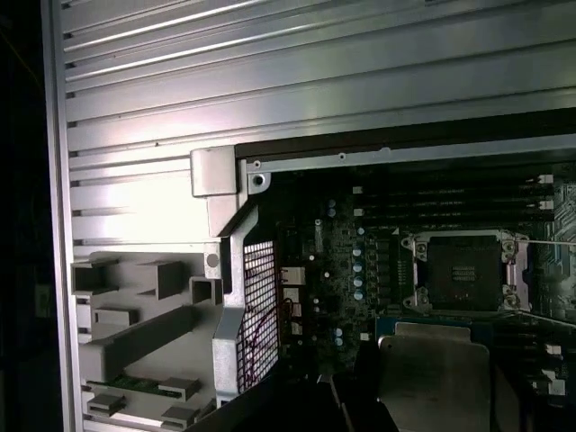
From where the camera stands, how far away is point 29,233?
5.156 ft

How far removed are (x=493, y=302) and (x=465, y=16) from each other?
24.8cm

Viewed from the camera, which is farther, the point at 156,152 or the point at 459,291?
the point at 156,152

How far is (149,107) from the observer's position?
410mm

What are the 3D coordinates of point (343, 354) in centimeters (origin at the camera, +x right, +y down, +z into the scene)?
(5.3, 12.1, 32.8)

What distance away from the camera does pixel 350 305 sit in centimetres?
32.7

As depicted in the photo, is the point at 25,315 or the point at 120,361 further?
the point at 25,315

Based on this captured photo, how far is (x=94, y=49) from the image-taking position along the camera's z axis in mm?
437

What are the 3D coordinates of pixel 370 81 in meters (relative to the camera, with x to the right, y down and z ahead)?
(0.079, -0.133, 0.335)

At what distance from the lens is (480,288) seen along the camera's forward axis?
290 millimetres

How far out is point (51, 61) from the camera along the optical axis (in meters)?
0.450

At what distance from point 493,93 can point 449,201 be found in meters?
0.103

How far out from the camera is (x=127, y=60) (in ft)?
1.385

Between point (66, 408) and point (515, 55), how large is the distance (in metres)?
0.609

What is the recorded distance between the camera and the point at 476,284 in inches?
11.43

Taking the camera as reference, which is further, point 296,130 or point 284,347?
point 296,130

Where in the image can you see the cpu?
(437, 379)

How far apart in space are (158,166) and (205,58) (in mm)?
131
